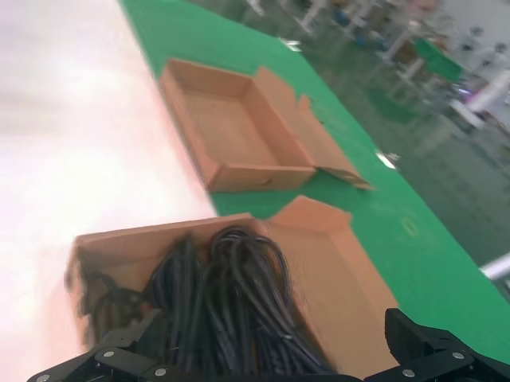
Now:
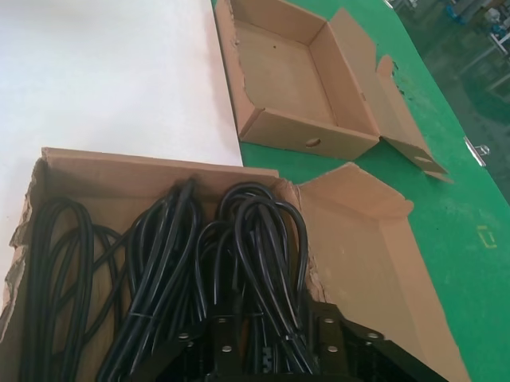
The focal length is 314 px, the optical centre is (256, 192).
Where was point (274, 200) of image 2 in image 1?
[253, 237]
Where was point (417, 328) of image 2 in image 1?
[376, 310]
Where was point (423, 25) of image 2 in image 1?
[323, 49]
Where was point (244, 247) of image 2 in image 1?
[242, 278]
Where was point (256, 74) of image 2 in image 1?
[206, 132]
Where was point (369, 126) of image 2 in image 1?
[305, 160]
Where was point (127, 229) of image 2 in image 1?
[145, 286]
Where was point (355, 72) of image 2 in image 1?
[283, 117]
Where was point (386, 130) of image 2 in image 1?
[319, 161]
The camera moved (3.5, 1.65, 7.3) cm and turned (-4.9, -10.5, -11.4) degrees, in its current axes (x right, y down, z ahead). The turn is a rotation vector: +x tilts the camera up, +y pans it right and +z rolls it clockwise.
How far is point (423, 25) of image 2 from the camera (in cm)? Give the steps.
Match in image 1: (323, 49)
Lens distortion: small
Corrected for the turn = (323, 49) rotated by (4.9, 10.5, 11.4) degrees = (424, 28)
Parallax in y = 28 - 25 = 3 px, too small to triangulate
Depth ≈ 350.9 cm
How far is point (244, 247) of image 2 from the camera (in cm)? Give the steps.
Match in image 1: (242, 278)
Lens distortion: small
Corrected for the turn = (242, 278) rotated by (4.9, 10.5, 11.4) degrees = (285, 251)
Parallax in x = 285 - 244 = 41 px
Pixels from centre = 285 - 256 = 29 px
Depth = (focal length × move right - pixels from centre × move ahead) / parallax = (314 × 3.5 - 29 × 7.3) / 41 = (1099 - 211.7) / 41 = 887.3 / 41 = 21.6 cm
